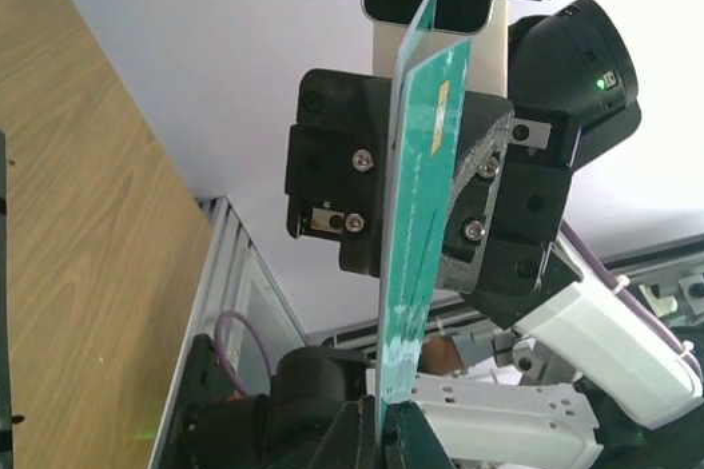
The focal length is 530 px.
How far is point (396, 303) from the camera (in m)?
0.081
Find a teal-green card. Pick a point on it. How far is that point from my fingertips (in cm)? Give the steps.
Where the fingertips would meet: pixel (381, 434), depth ≈ 9.5 cm
Teal-green card: pixel (428, 106), depth ≈ 7.5 cm
Ahead = object depth - fingertip depth = 7.5 - 9.5 = -2.0 cm
Right of the fingertips ≈ 0.6 cm
Down from the fingertips ≈ -5.4 cm
Straight-line distance = √(ahead² + right² + down²) = √((-2.0)² + 0.6² + (-5.4)²) = 5.8 cm
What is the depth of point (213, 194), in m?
0.626
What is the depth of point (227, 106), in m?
0.552
